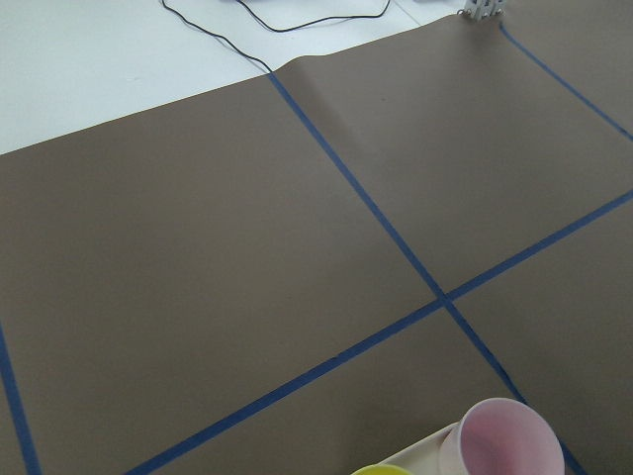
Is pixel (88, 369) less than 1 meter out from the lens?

Yes.

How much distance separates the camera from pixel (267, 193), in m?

0.545 meters.

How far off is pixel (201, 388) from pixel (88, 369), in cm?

10.6 centimeters.

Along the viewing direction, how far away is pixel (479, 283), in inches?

19.6 inches.

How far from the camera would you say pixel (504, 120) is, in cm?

63.5 centimeters.

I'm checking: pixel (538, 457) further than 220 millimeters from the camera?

Yes.

